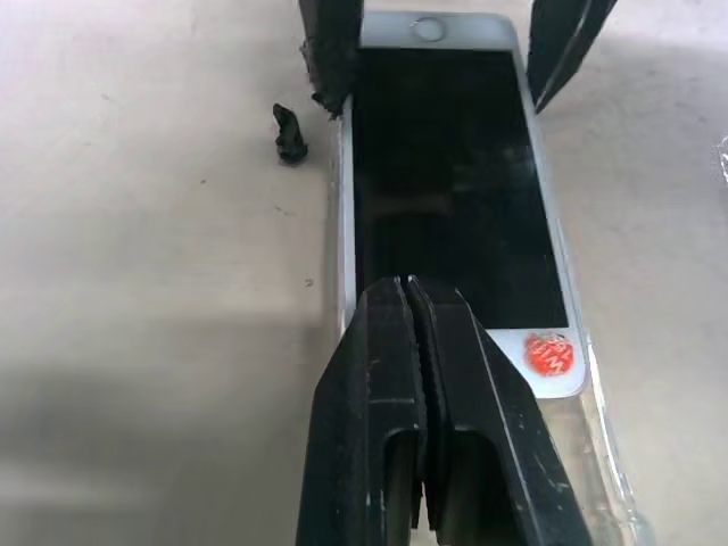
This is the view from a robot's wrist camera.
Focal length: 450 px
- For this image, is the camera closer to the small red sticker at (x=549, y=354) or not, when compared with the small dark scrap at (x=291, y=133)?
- Yes
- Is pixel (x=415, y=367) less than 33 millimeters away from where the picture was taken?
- No
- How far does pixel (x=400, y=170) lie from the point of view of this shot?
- 12 centimeters
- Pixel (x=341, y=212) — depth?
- 11 centimeters
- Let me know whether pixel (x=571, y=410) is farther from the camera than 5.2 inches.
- No
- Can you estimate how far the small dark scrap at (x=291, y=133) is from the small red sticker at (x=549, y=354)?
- 9 centimeters
